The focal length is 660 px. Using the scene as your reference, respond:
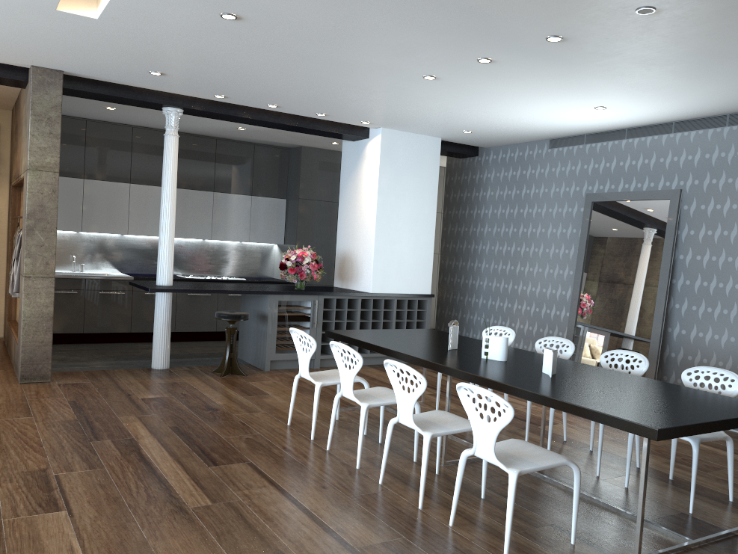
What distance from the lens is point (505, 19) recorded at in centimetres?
419

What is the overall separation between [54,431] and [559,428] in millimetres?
4162

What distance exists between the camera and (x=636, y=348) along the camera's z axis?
6.92m

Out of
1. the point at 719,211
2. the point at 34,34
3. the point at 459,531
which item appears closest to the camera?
the point at 459,531

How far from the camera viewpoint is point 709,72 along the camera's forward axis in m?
5.06

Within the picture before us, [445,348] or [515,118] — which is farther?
[515,118]

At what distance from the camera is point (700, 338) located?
6499 millimetres

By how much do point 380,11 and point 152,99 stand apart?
3.71 meters

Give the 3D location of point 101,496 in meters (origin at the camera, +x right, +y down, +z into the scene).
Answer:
(-1.52, 1.24, 3.76)

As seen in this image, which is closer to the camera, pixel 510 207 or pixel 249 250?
pixel 510 207

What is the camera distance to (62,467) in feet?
13.7

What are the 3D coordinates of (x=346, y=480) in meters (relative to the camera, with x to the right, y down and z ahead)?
(-0.14, 1.31, 4.26)

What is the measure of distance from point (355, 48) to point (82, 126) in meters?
5.41

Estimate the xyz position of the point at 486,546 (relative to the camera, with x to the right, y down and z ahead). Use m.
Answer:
(0.61, 1.39, 3.41)

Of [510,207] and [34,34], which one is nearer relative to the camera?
[34,34]

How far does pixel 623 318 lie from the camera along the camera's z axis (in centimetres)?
711

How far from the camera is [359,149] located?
341 inches

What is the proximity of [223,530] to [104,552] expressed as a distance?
1.91 feet

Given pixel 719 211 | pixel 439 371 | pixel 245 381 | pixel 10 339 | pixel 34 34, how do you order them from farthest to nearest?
pixel 10 339, pixel 245 381, pixel 719 211, pixel 34 34, pixel 439 371

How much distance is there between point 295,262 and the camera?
7.97m

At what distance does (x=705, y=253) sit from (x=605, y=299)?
3.90 feet

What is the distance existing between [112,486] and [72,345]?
17.2ft

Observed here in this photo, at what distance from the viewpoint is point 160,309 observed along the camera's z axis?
7382 mm
